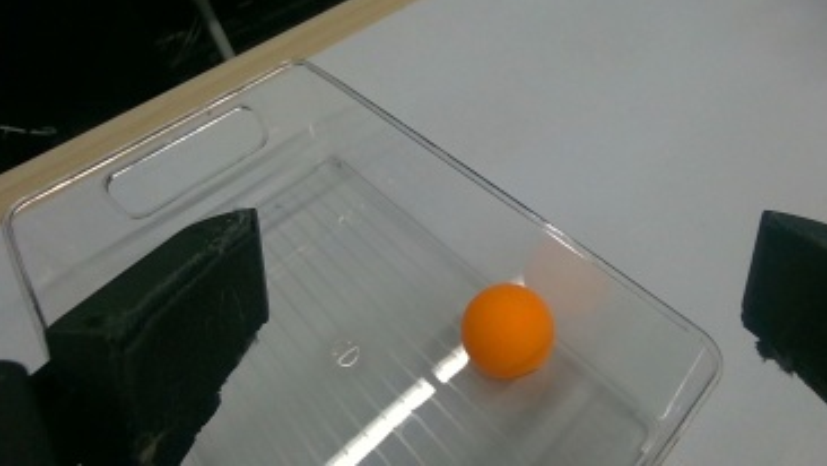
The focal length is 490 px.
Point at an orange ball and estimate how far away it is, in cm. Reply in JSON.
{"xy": [505, 322], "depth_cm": 20.3}
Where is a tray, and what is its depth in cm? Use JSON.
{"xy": [392, 231], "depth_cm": 29.1}
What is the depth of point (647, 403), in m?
0.216
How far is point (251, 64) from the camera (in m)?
0.477
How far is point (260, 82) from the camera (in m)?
0.276
